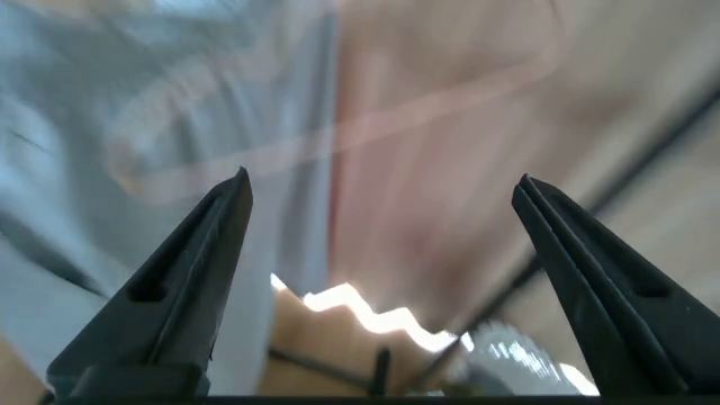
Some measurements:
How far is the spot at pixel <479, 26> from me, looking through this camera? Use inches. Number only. 21.3
